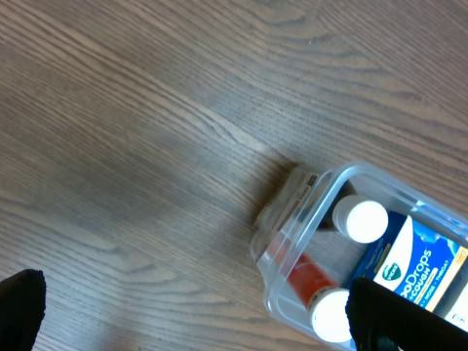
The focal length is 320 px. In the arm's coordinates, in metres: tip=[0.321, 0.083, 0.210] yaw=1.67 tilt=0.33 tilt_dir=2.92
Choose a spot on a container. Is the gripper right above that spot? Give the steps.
Container: at (296, 232)
Where the gripper would land: (170, 179)
Offset right in the picture ≈ 0.091 m
Offset up in the picture ≈ -0.026 m
Picture right, in the arm's axes = (cos(yaw), sin(yaw)) = (cos(1.67), sin(1.67)) = (-0.099, 0.995)
Picture up, in the arm's axes = (-sin(yaw), cos(yaw)) = (-0.995, -0.099)
Move = offset right × picture right + offset up × picture up = 0.091 × (-0.099, 0.995) + (-0.026) × (-0.995, -0.099) = (0.017, 0.093) m
Goal = tip + move = (0.321, 0.083) + (0.017, 0.093) = (0.338, 0.176) m
Distance to move = √(0.017² + 0.093²) = 0.095 m
Lined up (within 0.02 m)? 0.095 ≥ 0.02, so no
